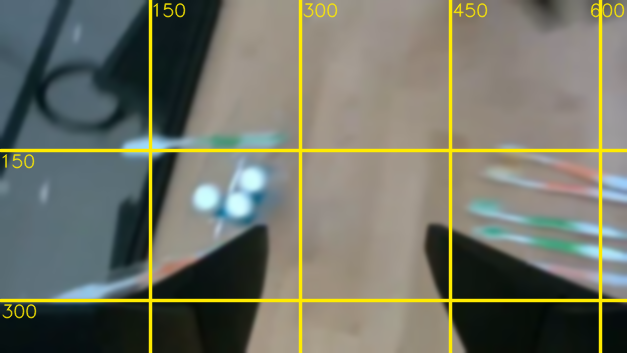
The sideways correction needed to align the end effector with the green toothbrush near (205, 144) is 14.6 cm left.
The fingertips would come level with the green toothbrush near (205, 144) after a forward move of 27.8 cm.
